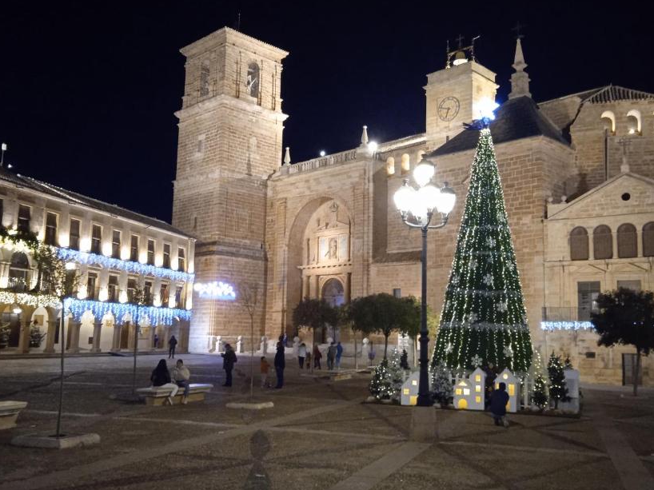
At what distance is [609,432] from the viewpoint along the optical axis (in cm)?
1136

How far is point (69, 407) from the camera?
42.1 feet

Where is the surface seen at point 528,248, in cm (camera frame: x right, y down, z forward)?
(856, 17, 2836)

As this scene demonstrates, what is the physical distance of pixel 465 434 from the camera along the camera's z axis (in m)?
10.6

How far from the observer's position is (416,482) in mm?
6935

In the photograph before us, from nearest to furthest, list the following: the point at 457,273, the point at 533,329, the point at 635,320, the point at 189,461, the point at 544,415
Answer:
the point at 189,461
the point at 544,415
the point at 457,273
the point at 635,320
the point at 533,329

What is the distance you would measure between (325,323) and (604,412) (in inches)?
709

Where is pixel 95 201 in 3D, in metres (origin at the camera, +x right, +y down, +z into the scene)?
(-13.01, -2.48, 38.29)

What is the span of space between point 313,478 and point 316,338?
3536 centimetres

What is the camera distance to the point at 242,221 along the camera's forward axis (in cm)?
4383

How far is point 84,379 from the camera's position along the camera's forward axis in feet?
64.0

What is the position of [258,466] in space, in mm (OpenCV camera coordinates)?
(-763, 2480, 7592)

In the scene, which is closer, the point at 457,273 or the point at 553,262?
the point at 457,273

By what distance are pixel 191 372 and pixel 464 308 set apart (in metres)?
12.3

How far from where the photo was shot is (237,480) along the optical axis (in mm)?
6881

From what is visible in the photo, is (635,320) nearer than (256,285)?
Yes

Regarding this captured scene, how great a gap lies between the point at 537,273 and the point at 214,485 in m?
23.4

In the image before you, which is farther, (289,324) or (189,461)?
(289,324)

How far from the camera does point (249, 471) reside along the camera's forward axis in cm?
734

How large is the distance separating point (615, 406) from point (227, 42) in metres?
34.4

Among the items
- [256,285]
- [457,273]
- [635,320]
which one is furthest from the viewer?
[256,285]

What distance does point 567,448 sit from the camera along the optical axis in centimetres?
950

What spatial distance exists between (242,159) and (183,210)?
5.23 meters
